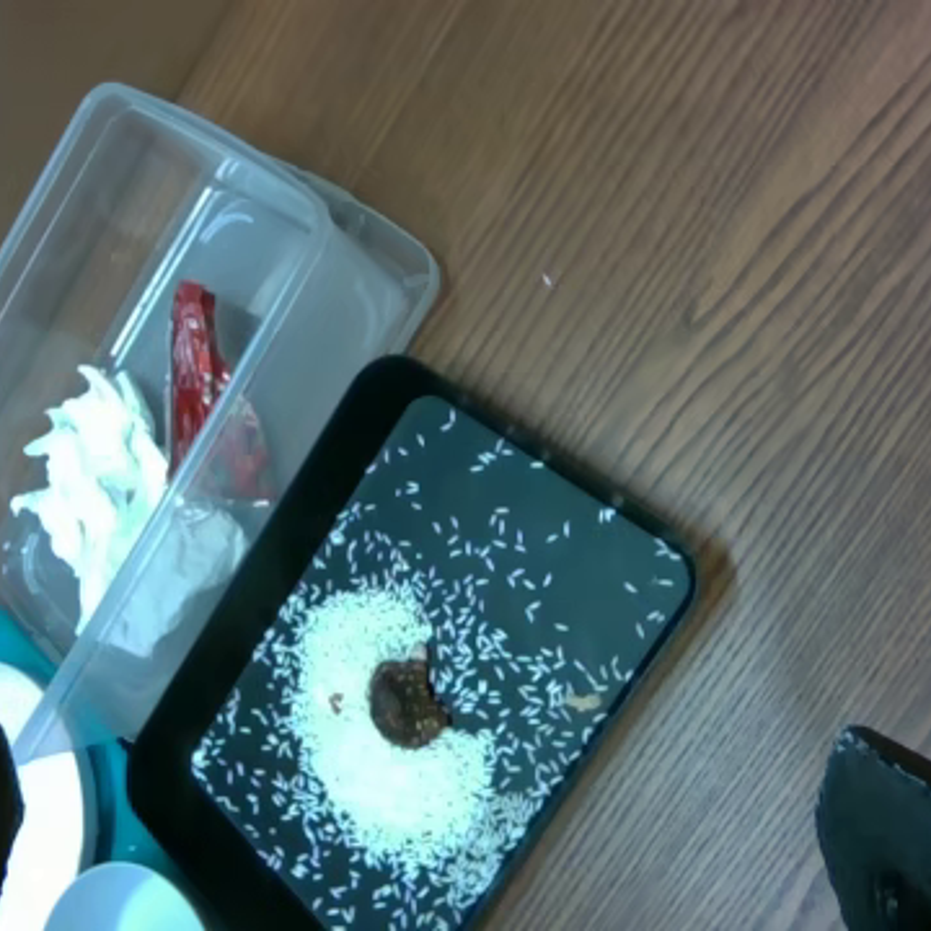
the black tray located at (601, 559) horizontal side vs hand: Right
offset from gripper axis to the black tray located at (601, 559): 8.2 cm right, 12.6 cm down
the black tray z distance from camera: 37.8 cm
